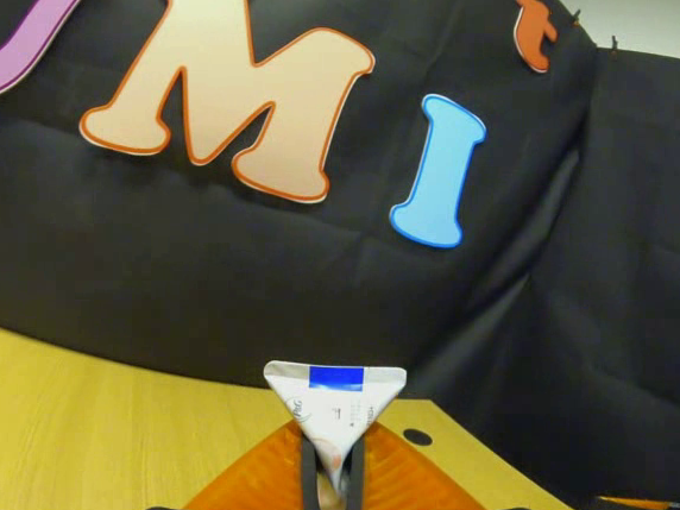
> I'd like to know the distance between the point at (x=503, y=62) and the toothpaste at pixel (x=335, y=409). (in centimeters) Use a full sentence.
As the crow flies, the point at (x=503, y=62) to the toothpaste at pixel (x=335, y=409) is 80.5 cm.
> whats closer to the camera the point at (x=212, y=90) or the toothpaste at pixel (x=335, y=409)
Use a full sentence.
Of the point at (x=212, y=90) and the toothpaste at pixel (x=335, y=409), the lower depth value goes to the toothpaste at pixel (x=335, y=409).
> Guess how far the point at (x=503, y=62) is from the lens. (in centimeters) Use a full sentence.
Looking through the camera, the point at (x=503, y=62) is about 64.1 cm away.
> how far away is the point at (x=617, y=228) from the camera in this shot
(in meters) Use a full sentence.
Relative to the camera, the point at (x=617, y=228) sits at a depth of 0.708 m.
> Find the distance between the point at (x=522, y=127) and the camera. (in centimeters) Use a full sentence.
Along the camera's viewing axis, the point at (x=522, y=127) is 70.6 cm out.
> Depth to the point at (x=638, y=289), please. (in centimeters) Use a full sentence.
The distance between the lens and the point at (x=638, y=289) is 64.3 cm.
